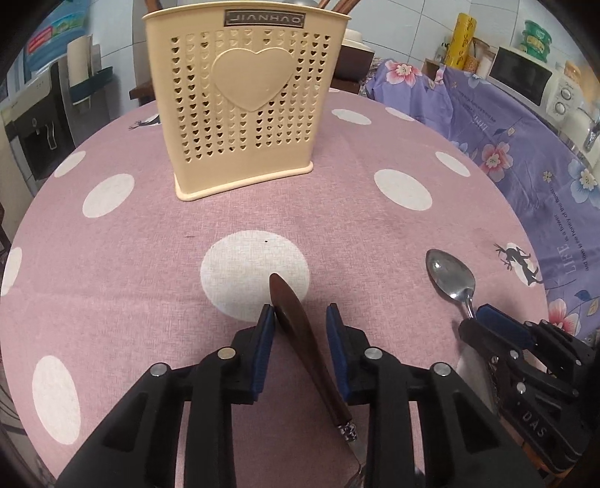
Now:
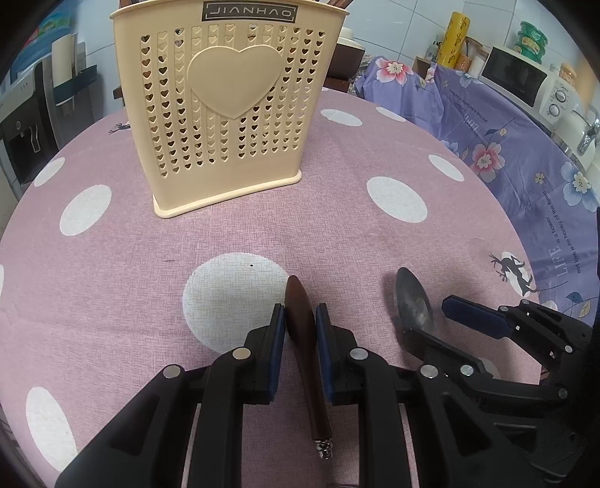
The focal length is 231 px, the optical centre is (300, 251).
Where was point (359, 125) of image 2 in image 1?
[368, 123]
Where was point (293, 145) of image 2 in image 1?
[305, 137]
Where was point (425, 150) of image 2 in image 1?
[432, 147]
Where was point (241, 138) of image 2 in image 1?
[258, 129]
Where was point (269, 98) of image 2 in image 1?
[283, 94]
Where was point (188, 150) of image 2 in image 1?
[210, 138]
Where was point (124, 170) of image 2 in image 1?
[146, 160]
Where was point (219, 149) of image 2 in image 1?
[239, 139]
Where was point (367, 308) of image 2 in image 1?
[372, 282]
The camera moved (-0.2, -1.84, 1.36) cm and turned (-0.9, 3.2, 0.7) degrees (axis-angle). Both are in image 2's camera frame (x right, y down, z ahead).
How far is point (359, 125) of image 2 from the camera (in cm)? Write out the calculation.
Same point in image 1: (368, 123)
Lens distortion: too large to triangulate
Estimated depth ≈ 32.4 cm
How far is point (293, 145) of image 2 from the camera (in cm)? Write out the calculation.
Same point in image 1: (305, 137)
Lens distortion: too large to triangulate
Estimated depth ≈ 17.2 cm
